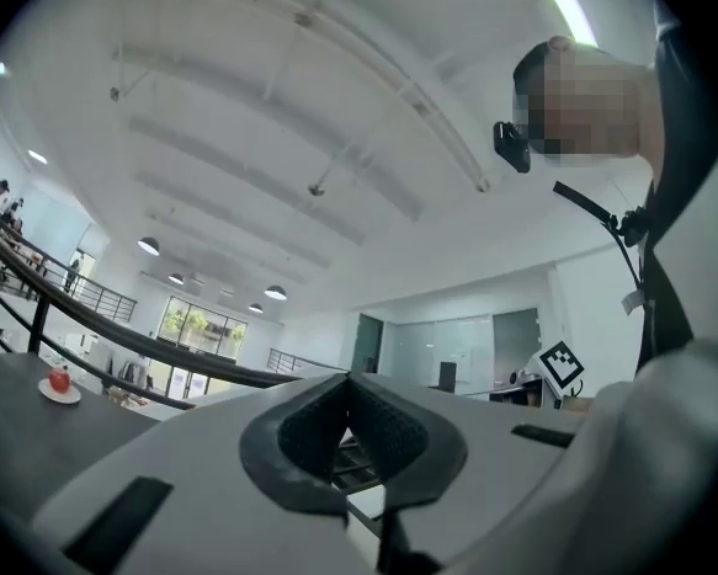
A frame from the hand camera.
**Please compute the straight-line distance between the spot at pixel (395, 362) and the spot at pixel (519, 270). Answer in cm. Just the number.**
398.9

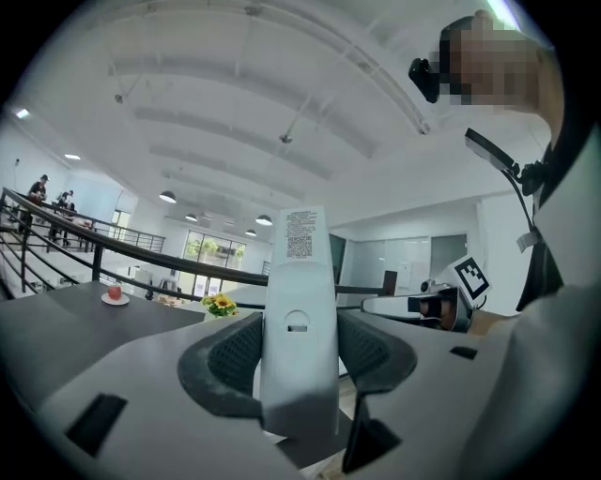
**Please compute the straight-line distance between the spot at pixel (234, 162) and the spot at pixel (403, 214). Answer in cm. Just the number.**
465.3

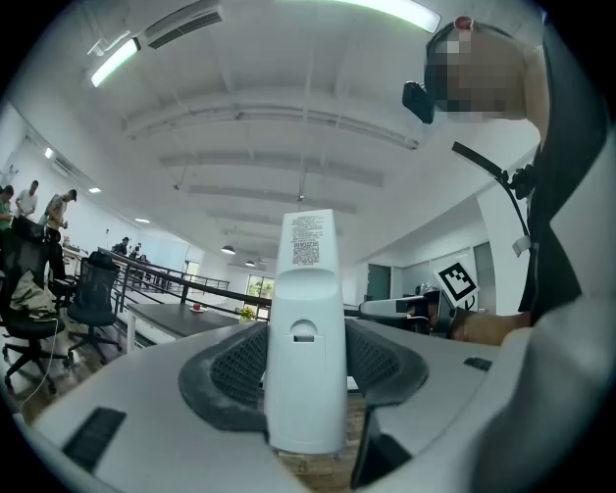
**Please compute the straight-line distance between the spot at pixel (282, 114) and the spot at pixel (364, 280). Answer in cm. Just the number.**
470.6

